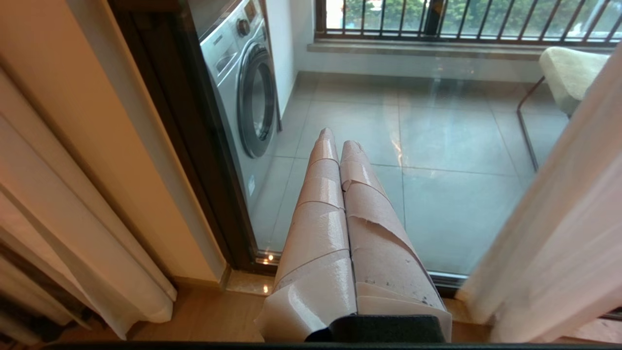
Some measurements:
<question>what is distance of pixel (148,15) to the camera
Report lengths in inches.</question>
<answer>approximately 19.1 inches</answer>
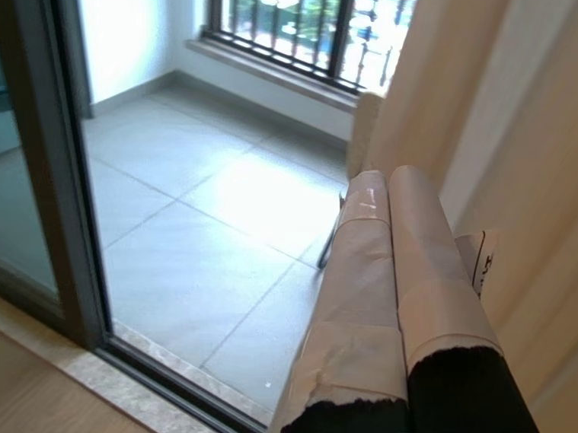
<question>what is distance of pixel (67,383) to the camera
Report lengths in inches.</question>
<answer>approximately 57.1 inches</answer>
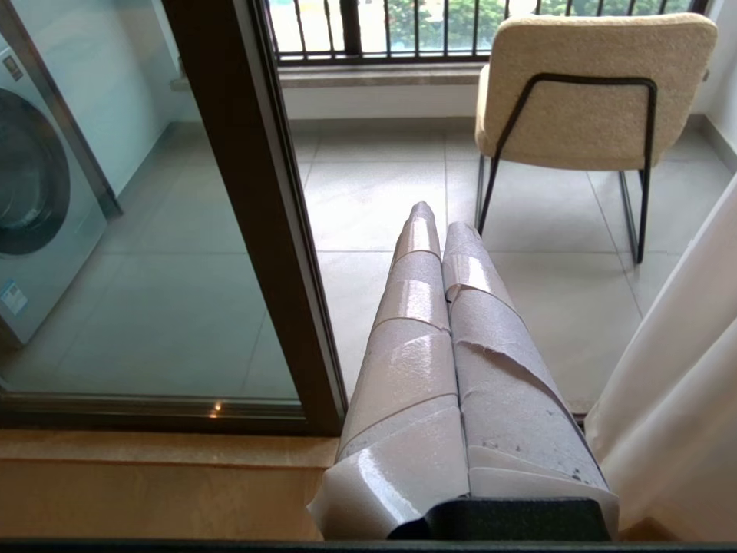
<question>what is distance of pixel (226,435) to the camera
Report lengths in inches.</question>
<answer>approximately 51.6 inches</answer>
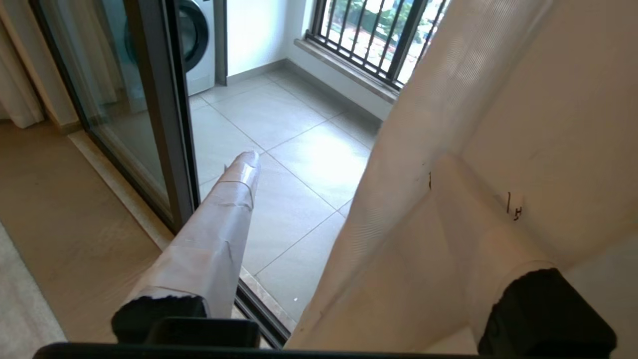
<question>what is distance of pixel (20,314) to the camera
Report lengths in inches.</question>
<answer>approximately 44.9 inches</answer>
